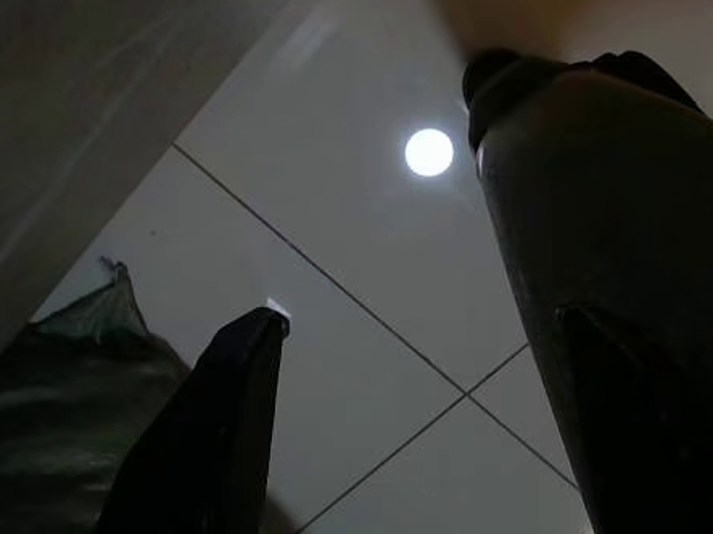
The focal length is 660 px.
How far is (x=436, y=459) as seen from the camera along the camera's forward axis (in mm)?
743

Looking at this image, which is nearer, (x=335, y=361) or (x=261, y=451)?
(x=261, y=451)

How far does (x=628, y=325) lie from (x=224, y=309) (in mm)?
623

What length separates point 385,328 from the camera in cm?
69.0

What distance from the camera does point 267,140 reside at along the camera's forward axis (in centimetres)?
62.0

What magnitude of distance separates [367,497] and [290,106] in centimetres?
45.1

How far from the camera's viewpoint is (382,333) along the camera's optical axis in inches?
27.23

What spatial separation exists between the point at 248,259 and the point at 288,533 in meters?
0.35

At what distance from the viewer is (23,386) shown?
63.7 cm

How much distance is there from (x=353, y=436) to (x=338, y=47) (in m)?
0.42

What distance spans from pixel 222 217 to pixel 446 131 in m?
0.23

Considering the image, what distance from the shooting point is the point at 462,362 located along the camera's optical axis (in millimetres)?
698

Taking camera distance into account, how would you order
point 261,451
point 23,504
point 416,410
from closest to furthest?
point 261,451 < point 23,504 < point 416,410

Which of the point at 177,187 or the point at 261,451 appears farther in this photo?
the point at 177,187

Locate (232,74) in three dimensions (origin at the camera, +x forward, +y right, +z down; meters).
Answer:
(0.594, -0.113, -0.176)

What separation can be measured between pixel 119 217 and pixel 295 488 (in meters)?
0.36

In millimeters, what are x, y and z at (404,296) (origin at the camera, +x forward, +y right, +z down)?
(674, 50, 29)

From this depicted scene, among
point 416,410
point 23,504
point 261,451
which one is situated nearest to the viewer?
point 261,451

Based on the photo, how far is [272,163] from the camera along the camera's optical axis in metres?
0.63

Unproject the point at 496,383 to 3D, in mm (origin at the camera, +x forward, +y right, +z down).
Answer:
(705, 150, 124)

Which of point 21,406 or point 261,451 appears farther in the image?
point 21,406

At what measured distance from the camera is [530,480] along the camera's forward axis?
0.74 meters

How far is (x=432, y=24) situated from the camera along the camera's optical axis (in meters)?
0.57
